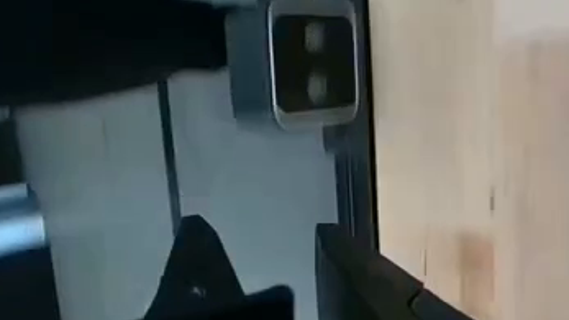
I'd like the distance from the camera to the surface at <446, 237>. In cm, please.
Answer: 20.8
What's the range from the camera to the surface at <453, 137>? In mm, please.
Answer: 200
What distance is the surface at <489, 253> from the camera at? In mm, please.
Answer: 196
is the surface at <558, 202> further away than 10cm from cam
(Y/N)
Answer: Y
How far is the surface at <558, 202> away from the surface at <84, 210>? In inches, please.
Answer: 91.4
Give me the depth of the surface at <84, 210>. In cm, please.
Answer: 228.2
